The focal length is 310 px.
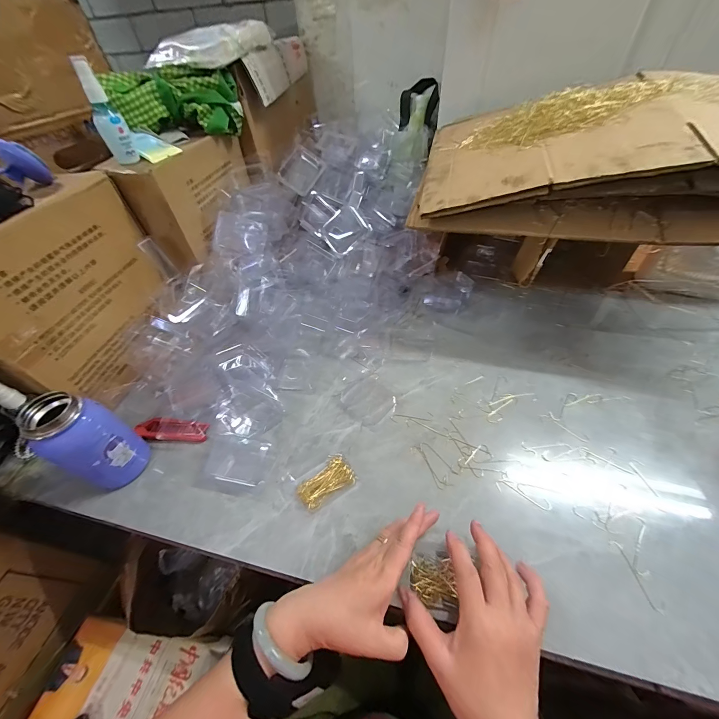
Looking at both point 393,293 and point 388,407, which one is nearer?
point 388,407

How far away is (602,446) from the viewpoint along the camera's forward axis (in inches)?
16.87

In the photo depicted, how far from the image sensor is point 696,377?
1.624 ft

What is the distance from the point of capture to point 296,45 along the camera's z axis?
0.739m

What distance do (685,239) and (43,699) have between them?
3.787 ft

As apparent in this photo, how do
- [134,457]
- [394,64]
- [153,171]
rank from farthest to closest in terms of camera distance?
[394,64], [153,171], [134,457]

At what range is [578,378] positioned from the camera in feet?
1.659

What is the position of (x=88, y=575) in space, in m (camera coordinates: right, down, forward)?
(-0.506, 0.403, 0.583)

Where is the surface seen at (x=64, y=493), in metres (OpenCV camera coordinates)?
(-0.399, 0.182, 0.422)

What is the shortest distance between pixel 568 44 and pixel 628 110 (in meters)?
0.296

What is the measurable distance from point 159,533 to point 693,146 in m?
0.798

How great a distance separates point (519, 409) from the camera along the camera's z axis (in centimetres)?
46.9

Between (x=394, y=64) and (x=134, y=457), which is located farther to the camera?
(x=394, y=64)

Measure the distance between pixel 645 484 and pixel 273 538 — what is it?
18.23 inches

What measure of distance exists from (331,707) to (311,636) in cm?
22.0

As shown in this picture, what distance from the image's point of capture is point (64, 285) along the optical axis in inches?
16.95

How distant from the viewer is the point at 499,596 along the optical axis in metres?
0.280

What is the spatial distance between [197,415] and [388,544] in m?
0.345

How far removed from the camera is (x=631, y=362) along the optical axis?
52.7 centimetres

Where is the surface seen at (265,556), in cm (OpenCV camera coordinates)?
(-10.9, 22.8, 36.3)

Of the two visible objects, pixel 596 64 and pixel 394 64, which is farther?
pixel 394 64

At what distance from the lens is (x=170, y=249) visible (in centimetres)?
54.9

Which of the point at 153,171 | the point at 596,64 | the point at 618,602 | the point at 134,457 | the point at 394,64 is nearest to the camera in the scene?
the point at 618,602
